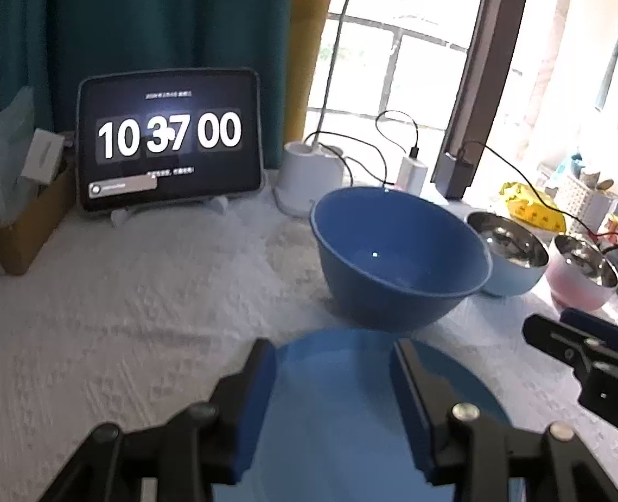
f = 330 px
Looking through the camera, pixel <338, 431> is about 20 centimetres away.
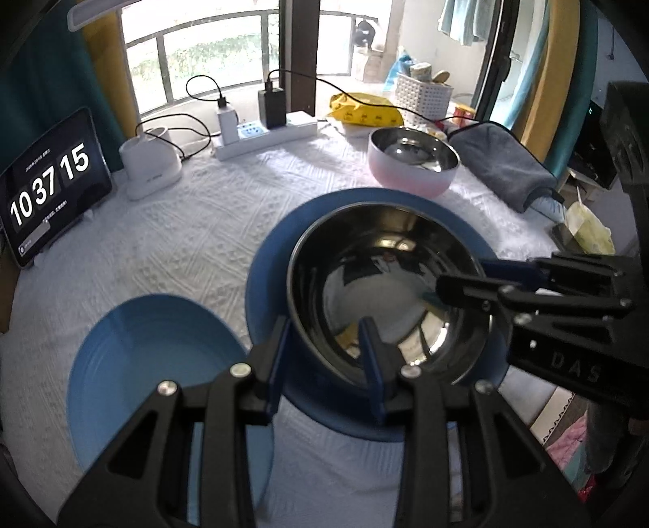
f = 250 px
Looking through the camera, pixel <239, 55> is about 126 centimetres away.
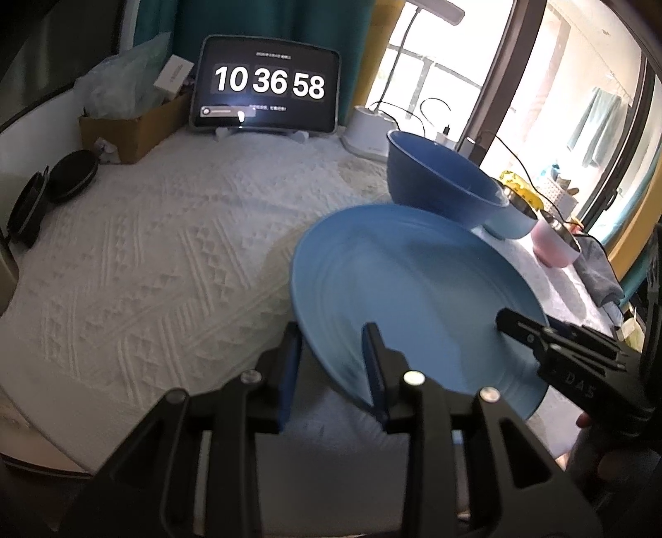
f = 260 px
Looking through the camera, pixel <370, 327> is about 11 centimetres away.
